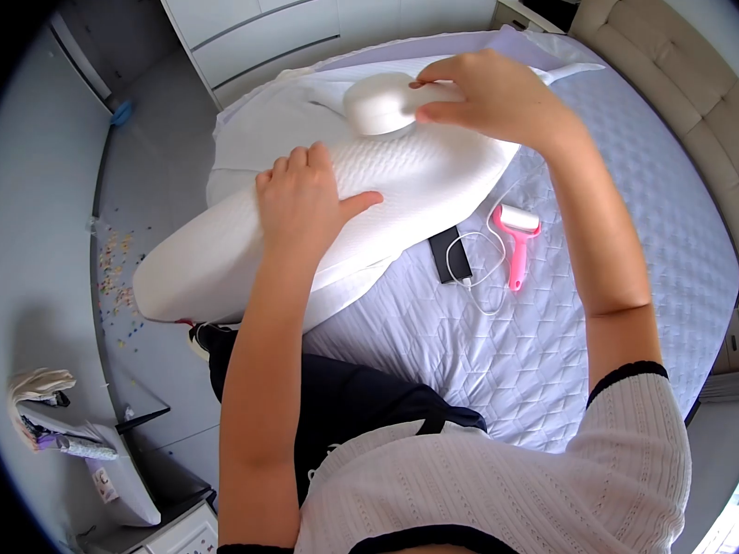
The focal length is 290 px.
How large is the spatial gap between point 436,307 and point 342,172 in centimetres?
36.4

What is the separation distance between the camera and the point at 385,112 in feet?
0.770

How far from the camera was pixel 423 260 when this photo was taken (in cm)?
58.9

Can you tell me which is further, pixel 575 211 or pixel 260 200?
pixel 260 200

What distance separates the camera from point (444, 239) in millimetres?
590

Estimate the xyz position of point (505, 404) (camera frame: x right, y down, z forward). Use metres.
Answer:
(0.276, 0.267, 0.501)

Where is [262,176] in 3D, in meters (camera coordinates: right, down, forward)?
(-0.116, -0.107, 0.278)

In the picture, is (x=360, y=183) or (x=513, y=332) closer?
(x=360, y=183)

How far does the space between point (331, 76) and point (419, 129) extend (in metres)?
0.602

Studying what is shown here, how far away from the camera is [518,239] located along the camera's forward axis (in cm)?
55.7

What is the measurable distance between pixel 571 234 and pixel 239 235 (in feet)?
1.060

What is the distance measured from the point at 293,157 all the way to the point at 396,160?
10.9 cm

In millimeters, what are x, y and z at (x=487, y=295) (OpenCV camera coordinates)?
(242, 39, 551)

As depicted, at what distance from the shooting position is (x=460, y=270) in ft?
1.854

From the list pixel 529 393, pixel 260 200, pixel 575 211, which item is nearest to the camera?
pixel 575 211

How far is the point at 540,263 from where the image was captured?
57.7cm

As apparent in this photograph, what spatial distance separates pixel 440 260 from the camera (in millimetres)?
577

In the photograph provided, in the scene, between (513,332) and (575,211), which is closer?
(575,211)

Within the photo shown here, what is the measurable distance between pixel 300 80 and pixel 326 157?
615 millimetres

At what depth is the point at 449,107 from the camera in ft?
0.631

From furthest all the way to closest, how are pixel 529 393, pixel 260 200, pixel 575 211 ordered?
pixel 529 393, pixel 260 200, pixel 575 211

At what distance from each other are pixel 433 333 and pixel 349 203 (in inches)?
13.68

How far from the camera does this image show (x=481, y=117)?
0.170m
